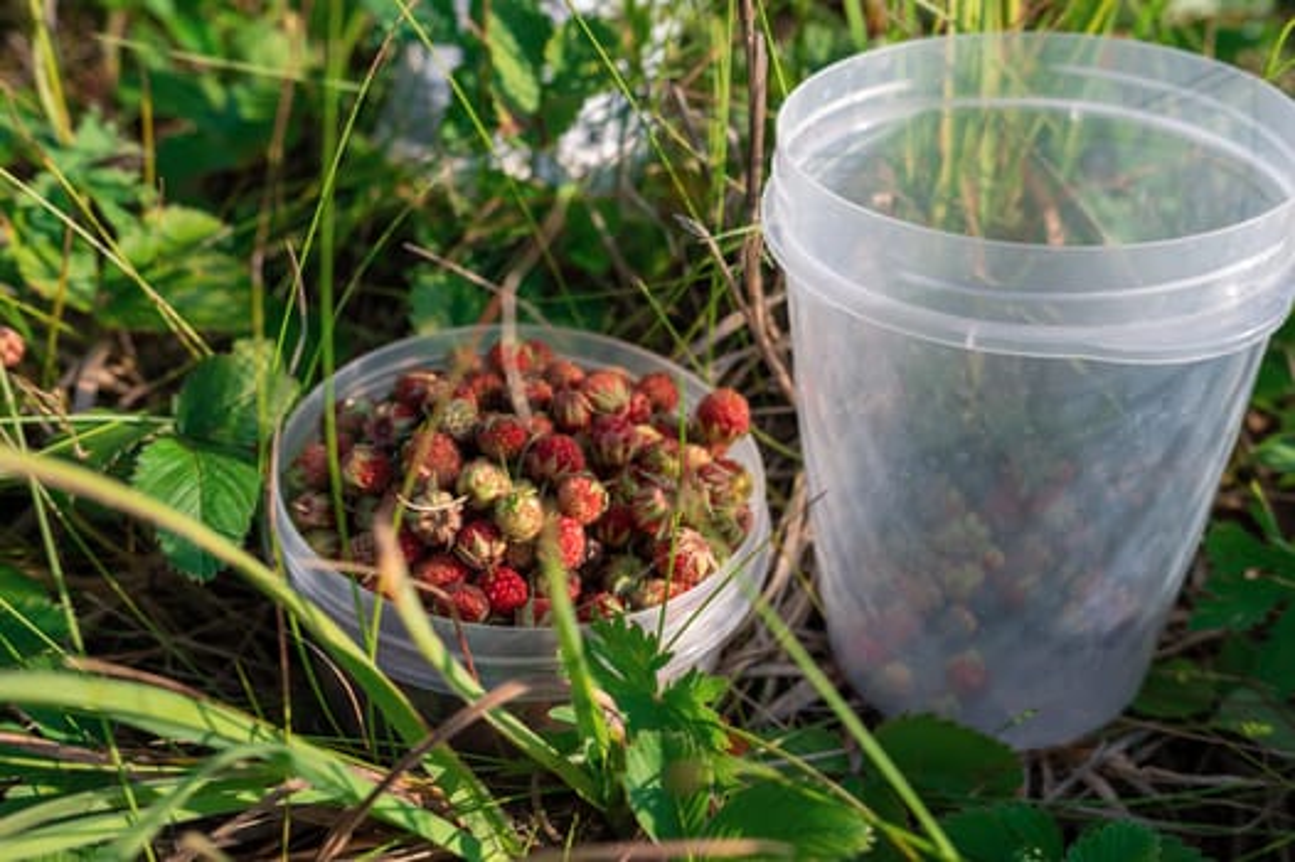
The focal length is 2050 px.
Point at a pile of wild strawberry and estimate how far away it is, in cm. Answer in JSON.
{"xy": [530, 483], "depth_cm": 46.3}
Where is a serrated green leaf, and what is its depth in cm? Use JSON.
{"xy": [951, 759], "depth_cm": 47.1}
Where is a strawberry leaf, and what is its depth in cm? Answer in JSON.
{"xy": [198, 496], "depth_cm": 46.8}
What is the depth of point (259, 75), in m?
0.609
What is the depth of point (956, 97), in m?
0.504
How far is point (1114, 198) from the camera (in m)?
0.523
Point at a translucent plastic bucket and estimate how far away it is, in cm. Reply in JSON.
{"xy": [513, 646], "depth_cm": 44.4}
